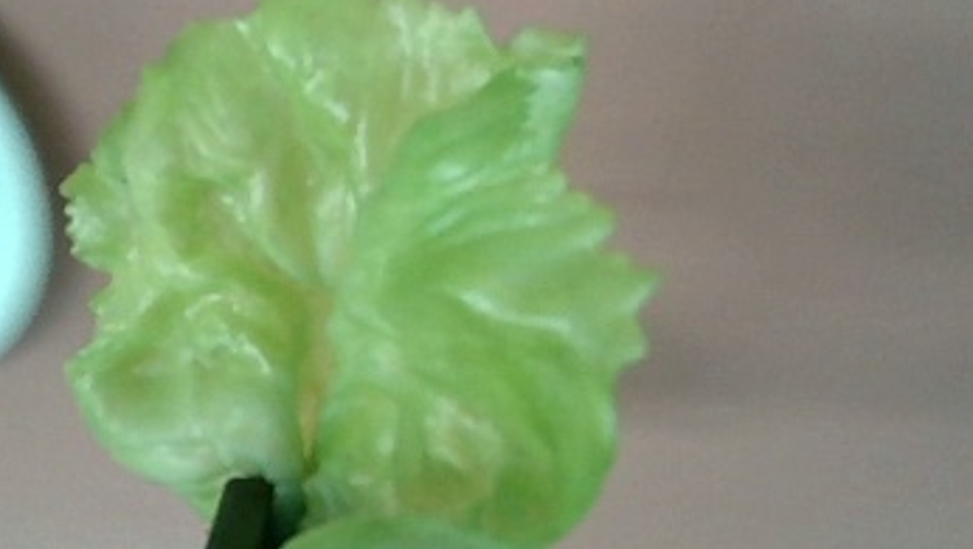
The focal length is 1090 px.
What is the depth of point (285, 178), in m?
0.176
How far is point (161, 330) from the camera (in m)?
0.177
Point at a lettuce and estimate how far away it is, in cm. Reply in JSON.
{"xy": [364, 302], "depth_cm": 16.9}
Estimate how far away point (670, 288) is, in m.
0.418
